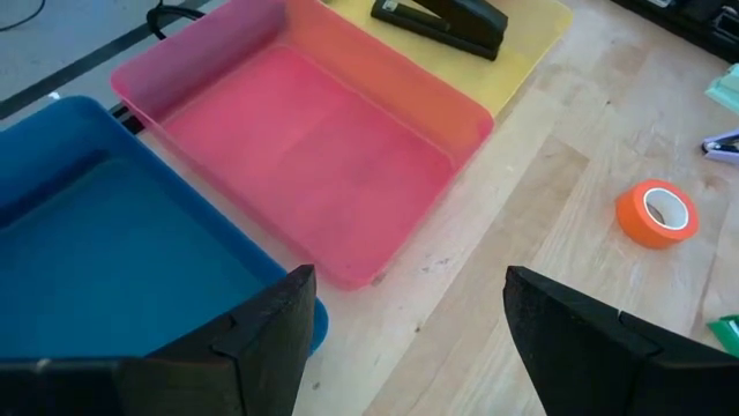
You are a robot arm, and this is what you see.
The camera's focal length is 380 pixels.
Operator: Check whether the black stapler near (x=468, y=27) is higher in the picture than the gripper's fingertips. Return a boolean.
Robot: True
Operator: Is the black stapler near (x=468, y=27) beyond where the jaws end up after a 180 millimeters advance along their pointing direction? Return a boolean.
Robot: True
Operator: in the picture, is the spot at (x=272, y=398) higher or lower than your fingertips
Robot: Lower
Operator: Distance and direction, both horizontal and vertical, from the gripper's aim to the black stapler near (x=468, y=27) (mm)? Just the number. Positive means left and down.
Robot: [-95, -108]
